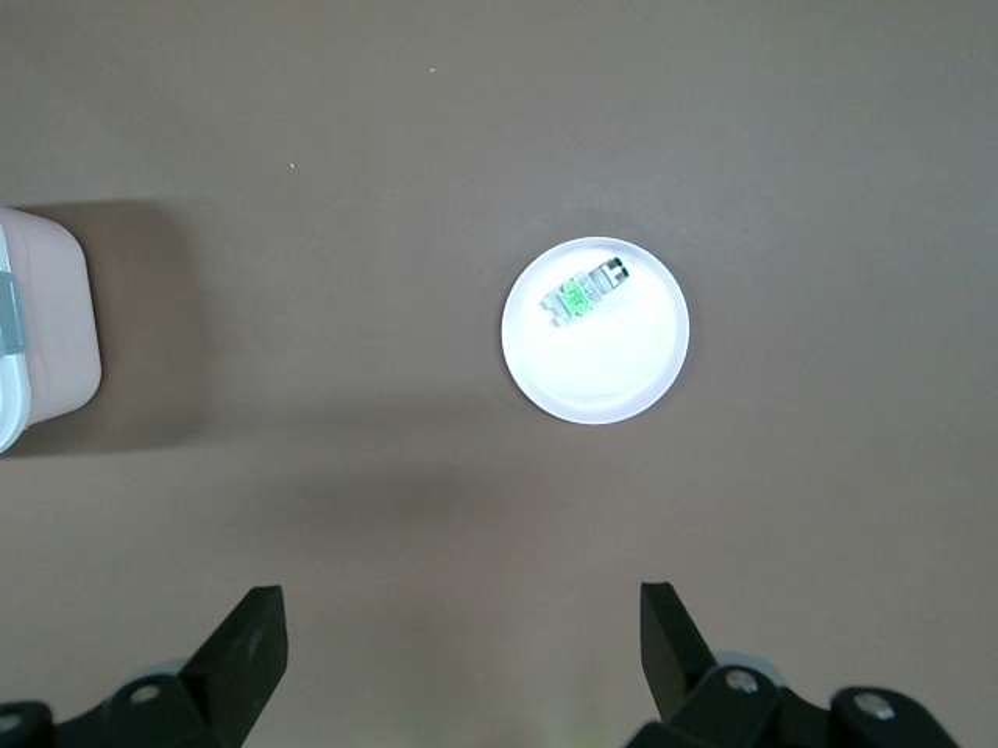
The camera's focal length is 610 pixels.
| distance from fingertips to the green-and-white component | 444 mm |
